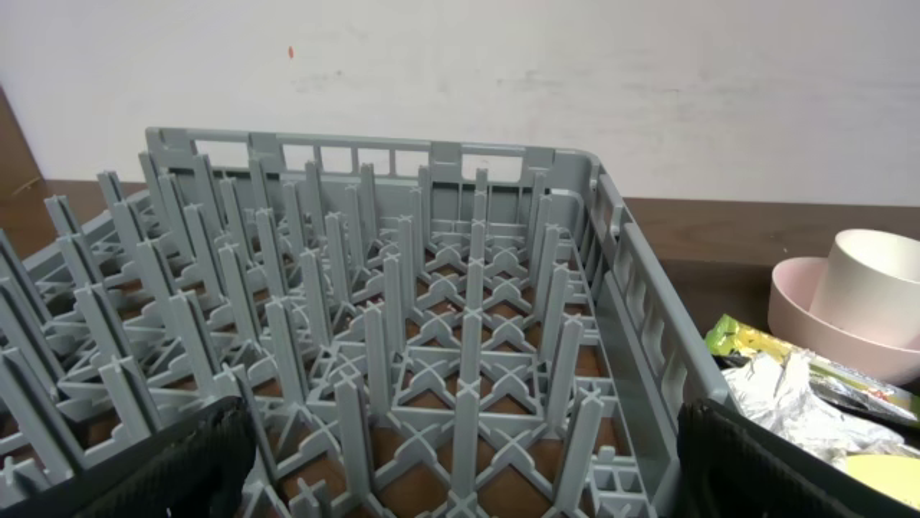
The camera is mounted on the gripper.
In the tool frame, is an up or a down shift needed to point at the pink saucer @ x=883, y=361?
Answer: down
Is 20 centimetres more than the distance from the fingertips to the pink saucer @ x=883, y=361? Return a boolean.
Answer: false
